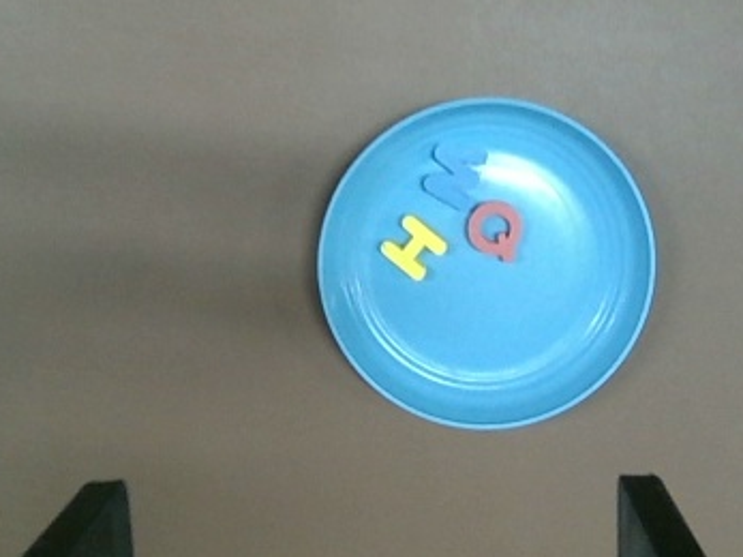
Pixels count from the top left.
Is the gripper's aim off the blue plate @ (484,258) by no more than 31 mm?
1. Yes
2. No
2. No

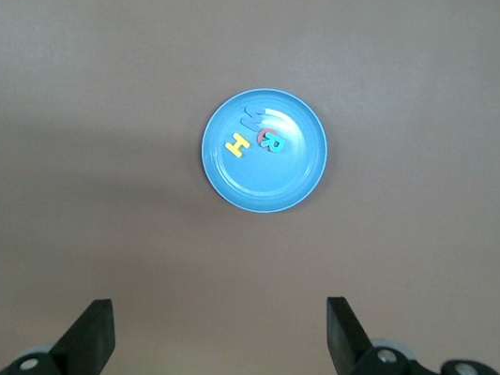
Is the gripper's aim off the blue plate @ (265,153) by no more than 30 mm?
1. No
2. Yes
1. No

